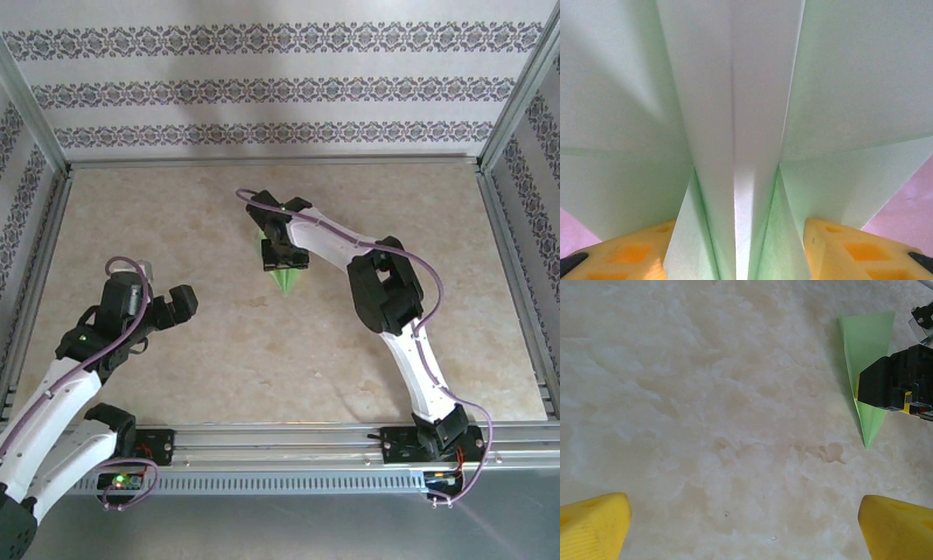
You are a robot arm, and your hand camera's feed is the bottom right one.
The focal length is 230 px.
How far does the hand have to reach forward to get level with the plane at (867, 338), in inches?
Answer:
12.7 inches
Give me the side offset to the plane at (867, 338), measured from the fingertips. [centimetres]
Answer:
right: 19.9 centimetres
